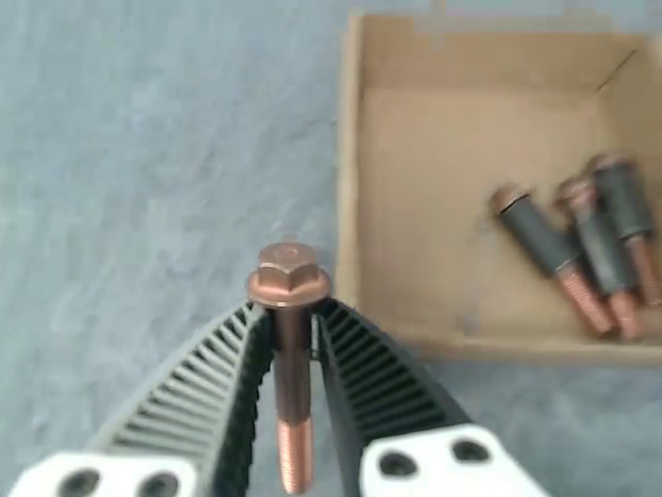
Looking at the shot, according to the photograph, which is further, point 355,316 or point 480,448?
point 355,316

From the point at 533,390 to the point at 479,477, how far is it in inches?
5.26

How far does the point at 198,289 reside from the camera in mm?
201

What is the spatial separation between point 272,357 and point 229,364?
0.073 feet

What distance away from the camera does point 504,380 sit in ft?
0.610

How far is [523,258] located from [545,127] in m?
0.082

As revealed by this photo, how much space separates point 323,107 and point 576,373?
0.175 meters

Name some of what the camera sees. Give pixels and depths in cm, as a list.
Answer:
- copper bolt [290,279]: 10.5 cm

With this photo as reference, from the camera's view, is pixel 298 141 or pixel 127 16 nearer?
pixel 298 141

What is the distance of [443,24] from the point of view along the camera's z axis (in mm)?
229

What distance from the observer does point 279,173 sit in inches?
9.10

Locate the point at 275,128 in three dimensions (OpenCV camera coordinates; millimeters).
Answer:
(-29, -64, 244)

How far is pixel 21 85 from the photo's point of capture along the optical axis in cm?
25.4

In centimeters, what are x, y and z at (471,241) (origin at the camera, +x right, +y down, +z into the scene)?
(6.5, -0.4, 21.6)

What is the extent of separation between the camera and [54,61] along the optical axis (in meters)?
0.263

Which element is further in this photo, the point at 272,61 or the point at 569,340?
the point at 272,61

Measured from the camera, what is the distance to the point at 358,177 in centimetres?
22.9

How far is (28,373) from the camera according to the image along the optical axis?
18.2cm
